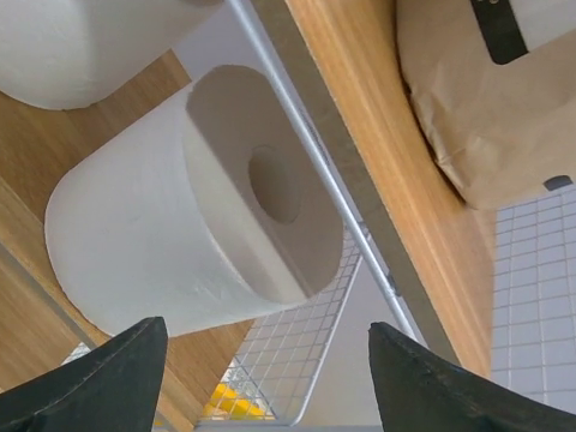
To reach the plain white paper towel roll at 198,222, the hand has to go left.
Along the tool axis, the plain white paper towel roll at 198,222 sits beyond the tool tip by 4.2 centimeters.
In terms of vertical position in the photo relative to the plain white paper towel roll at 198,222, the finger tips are further down.
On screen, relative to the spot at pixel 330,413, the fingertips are higher.
